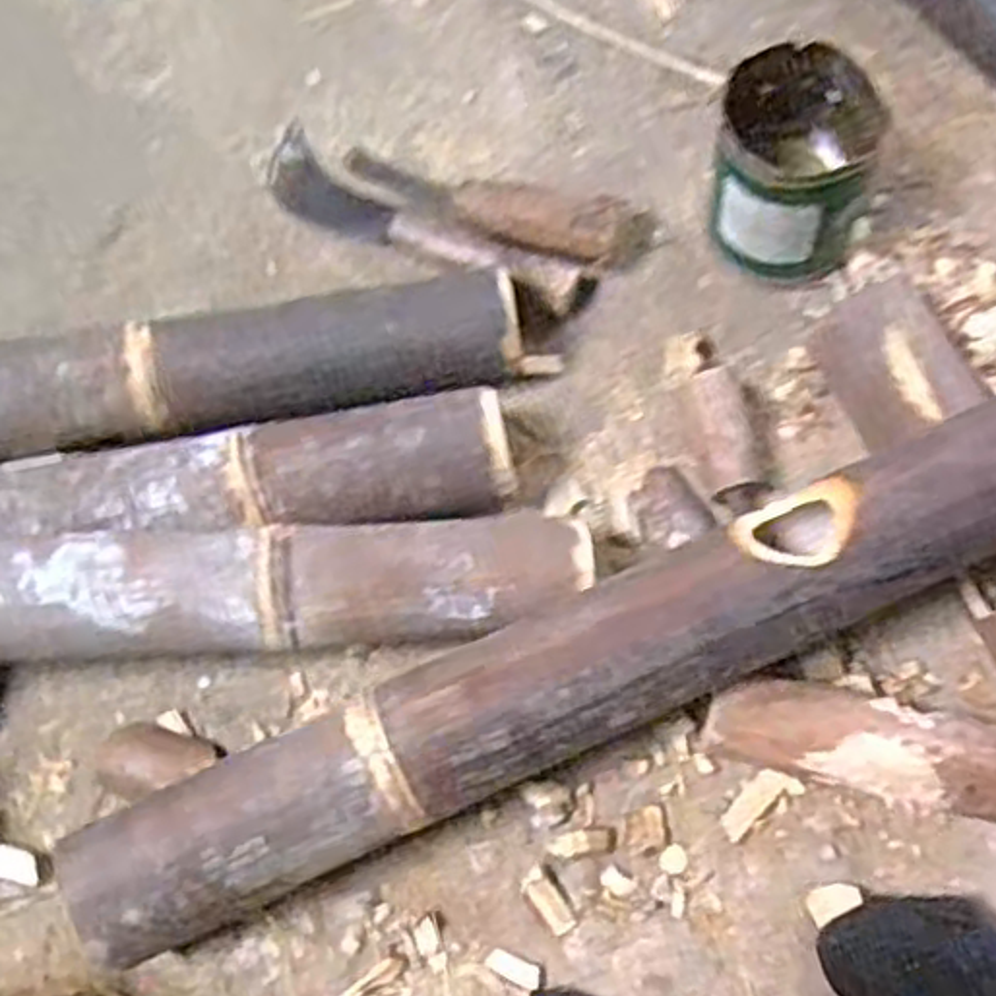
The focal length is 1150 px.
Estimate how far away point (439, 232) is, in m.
0.756
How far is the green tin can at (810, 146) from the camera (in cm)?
74.3
